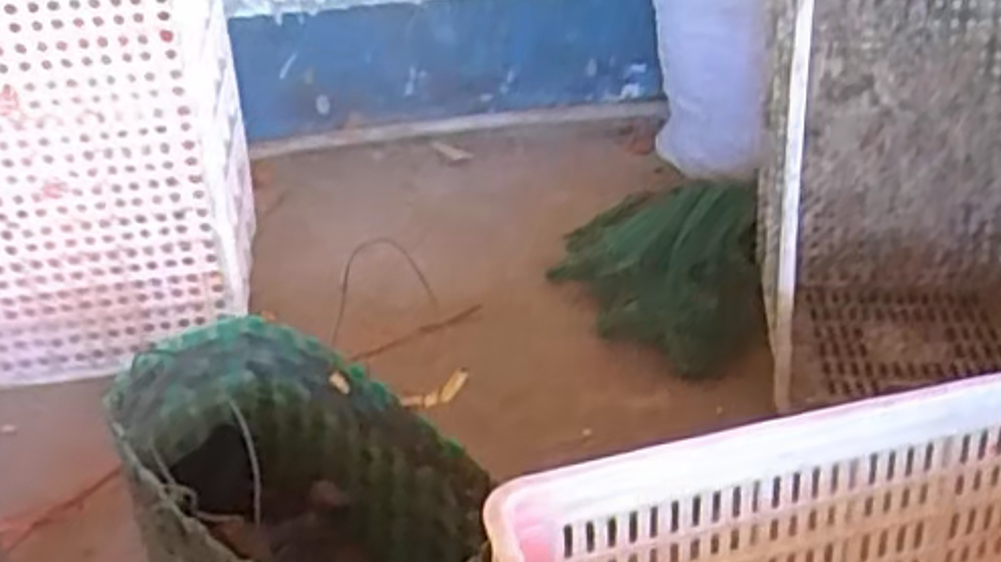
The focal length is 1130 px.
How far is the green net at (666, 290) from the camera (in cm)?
154.2
